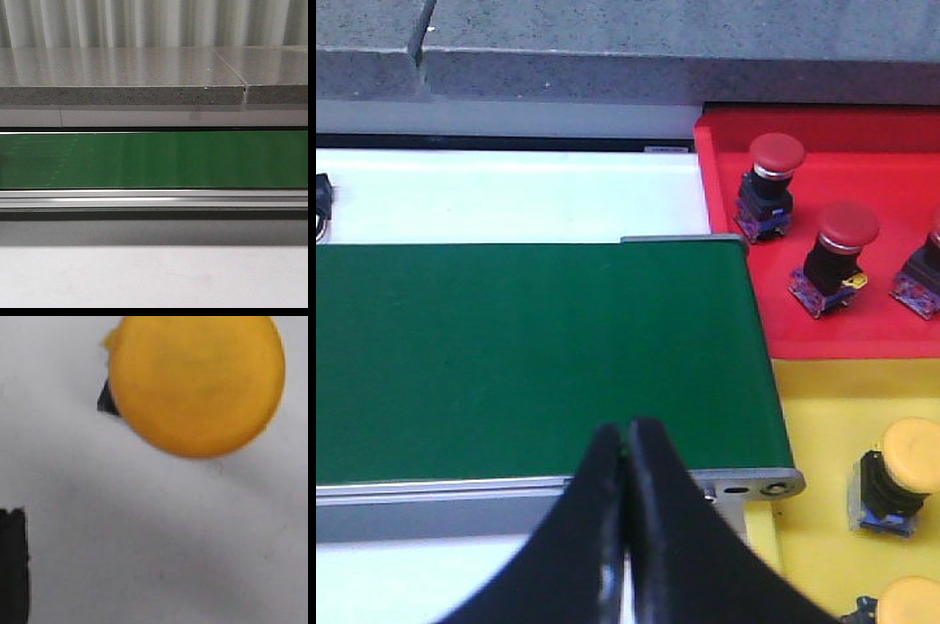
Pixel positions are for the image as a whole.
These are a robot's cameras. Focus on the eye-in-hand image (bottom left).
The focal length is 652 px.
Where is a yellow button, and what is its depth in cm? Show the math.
Pixel: (199, 368)
Edge pixels: (108, 368), (284, 368)
Size in the image = 284 - 108 = 176 px
Actual size ~ 3.8 cm
Distance = focal length * actual size / size in the image = 652 * 3.8 / 176 = 14.1 cm
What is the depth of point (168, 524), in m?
0.211
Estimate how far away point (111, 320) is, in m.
0.212
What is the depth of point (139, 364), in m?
0.138
